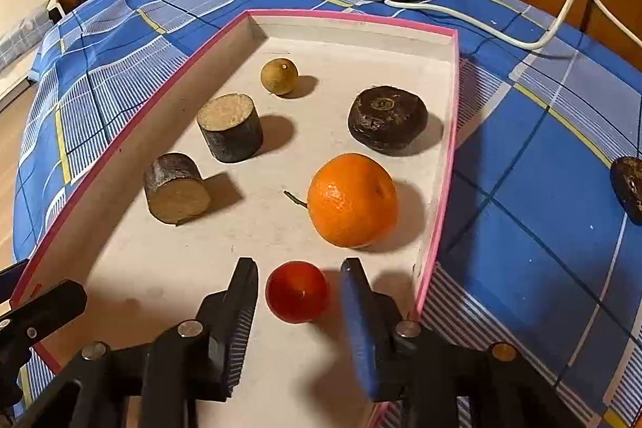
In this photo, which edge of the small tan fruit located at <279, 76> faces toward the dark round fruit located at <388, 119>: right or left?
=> right
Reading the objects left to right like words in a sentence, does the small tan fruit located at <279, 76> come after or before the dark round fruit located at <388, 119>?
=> before
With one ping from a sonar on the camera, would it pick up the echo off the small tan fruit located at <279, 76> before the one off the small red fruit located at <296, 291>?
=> no
